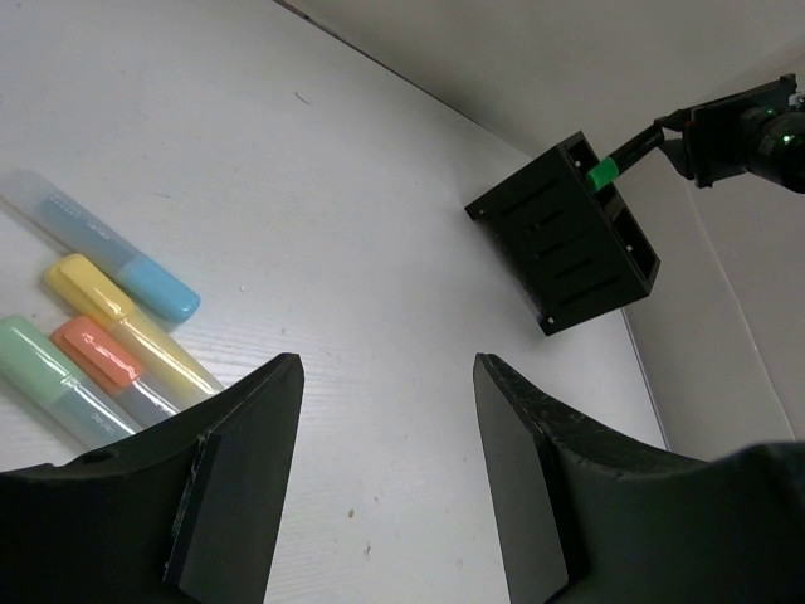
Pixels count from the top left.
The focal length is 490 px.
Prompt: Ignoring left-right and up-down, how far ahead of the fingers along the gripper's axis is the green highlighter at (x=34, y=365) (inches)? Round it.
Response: 2 in.

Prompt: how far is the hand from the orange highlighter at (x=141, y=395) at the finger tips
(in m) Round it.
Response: 0.19 m.

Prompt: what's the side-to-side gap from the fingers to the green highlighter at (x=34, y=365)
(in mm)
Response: 175 mm left to line up with the green highlighter at (x=34, y=365).

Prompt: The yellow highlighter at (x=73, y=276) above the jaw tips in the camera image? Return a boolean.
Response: True.

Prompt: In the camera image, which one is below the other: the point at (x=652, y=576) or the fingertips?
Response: The point at (x=652, y=576) appears below the fingertips in the camera image.

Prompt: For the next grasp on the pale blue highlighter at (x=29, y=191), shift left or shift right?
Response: Left, as far as I can tell.

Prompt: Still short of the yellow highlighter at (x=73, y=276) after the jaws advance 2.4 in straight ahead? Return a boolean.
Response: true

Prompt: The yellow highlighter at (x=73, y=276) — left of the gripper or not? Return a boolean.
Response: true

